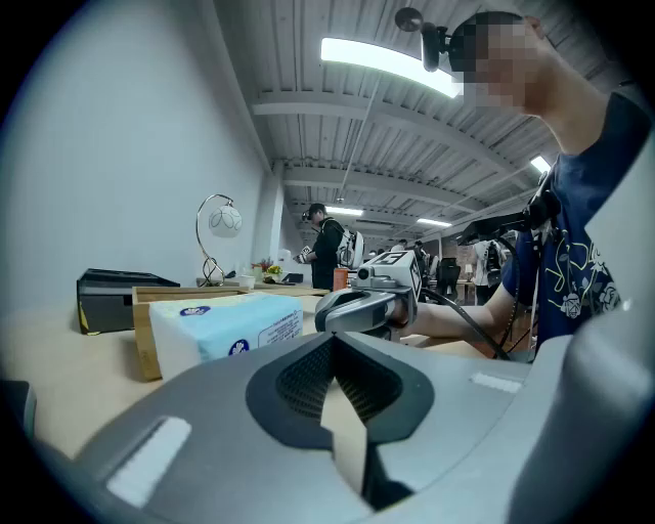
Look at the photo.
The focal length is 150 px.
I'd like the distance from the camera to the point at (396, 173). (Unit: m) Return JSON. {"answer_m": 2.94}
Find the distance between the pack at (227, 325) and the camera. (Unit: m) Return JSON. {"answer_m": 0.08}
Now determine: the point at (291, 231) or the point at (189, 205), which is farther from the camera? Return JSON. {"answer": "point at (291, 231)"}
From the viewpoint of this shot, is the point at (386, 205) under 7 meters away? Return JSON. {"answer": true}
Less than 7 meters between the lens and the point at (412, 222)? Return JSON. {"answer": true}
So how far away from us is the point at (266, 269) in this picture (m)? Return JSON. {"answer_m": 1.79}
